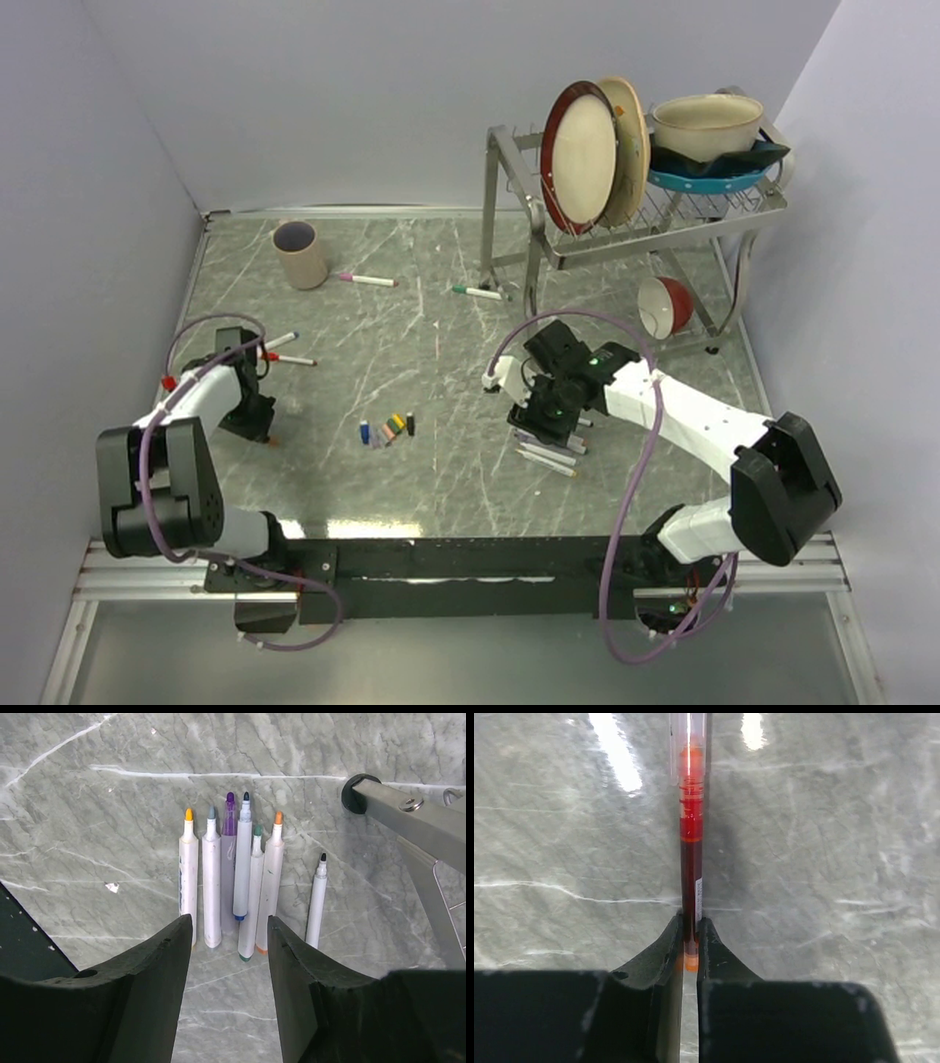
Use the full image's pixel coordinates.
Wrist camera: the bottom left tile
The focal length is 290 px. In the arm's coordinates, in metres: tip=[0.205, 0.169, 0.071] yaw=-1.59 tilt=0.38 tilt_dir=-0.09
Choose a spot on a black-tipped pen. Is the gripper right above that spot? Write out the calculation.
Black-tipped pen: at (316, 902)
Spot straight below the gripper: (229, 876)
Offset right in the image: about 0.063 m
Offset up in the image: about -0.024 m
Image right, in the arm's axes = (cos(yaw), sin(yaw)) = (cos(-1.59), sin(-1.59)) = (-0.019, -1.000)
Image up, in the arm's axes = (-sin(yaw), cos(yaw)) = (1.000, -0.019)
Move = offset right * image right + offset up * image up = 0.063 * (-0.019, -1.000) + (-0.024) * (1.000, -0.019) = (-0.025, -0.063) m
New position = tip + move = (0.205, 0.169) + (-0.025, -0.063) = (0.180, 0.106) m
Distance to move = sqrt((-0.025)^2 + (-0.063)^2) = 0.068 m
Lined up (within 0.02 m)? 0.068 >= 0.02, so no
